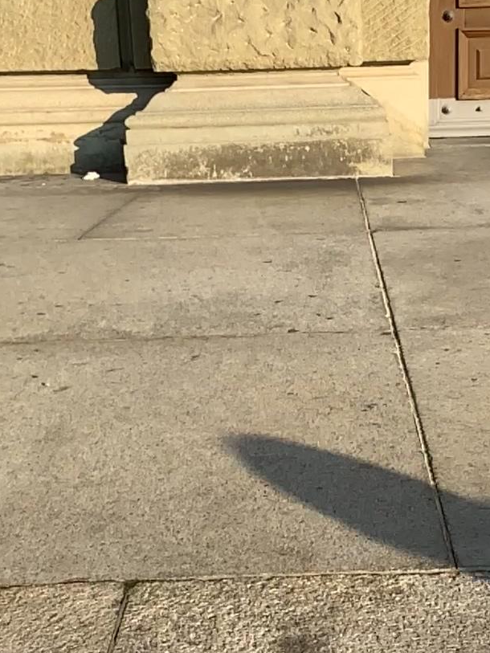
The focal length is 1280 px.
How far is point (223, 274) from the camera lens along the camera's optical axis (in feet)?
12.6

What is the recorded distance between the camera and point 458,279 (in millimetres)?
3651

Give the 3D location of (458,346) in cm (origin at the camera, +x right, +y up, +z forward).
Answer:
(51, -5, 301)

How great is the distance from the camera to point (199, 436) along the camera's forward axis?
2490 millimetres

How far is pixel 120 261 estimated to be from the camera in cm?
406

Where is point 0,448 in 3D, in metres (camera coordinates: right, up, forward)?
(-0.46, -0.23, 2.48)

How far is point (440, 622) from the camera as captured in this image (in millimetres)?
1692

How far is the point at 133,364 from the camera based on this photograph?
2986 millimetres

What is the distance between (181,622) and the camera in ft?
5.70

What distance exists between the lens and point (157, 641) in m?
1.69

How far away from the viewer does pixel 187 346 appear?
3.11m
